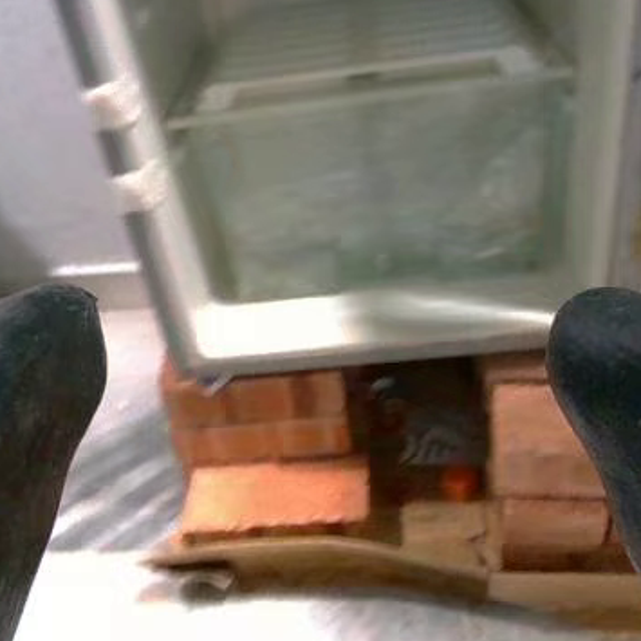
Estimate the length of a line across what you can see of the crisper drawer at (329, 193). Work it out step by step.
Actual size ~ 37.5 cm
Edges: (190, 207), (560, 172)
Size in pixels = sqrt((560 - 190)**2 + (207 - 172)**2) = 372 px
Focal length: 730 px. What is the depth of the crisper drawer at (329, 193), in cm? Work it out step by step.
Distance = focal length * actual size / size in pixels = 730 * 37.5 / 372 = 73.6 cm
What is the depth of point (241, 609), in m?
0.798
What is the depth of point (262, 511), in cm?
81.8
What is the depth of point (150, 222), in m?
0.673
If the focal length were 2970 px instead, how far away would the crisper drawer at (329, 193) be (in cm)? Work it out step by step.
Distance = focal length * actual size / size in pixels = 2970 * 37.5 / 372 = 299.4 cm
